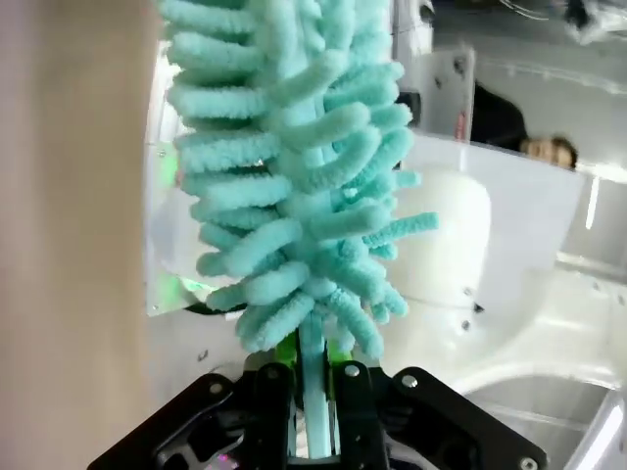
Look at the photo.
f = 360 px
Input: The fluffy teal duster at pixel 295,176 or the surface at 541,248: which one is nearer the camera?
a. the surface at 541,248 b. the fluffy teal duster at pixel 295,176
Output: b
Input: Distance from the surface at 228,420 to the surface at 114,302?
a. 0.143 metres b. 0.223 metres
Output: b
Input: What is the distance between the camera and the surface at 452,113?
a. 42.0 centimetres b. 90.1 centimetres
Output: b
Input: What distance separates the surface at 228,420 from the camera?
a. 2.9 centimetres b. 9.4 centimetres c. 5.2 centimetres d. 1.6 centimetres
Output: b
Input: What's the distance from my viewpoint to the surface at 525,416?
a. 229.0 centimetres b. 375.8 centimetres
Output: a
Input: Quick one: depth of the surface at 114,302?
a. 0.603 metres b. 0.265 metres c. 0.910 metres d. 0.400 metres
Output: b
